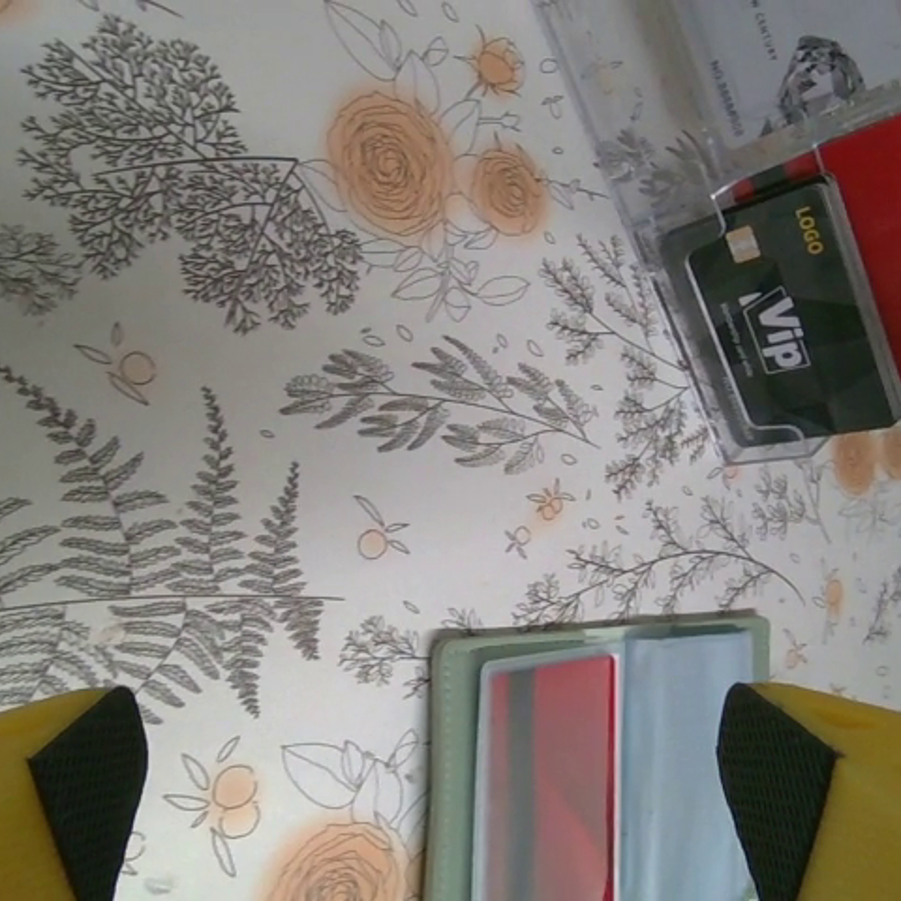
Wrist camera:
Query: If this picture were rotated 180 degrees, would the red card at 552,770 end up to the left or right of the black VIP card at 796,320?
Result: right
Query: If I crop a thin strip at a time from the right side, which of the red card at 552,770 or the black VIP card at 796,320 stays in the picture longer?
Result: the red card
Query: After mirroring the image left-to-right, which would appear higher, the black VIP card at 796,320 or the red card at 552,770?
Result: the black VIP card
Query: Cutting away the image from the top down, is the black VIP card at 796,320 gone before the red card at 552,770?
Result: yes
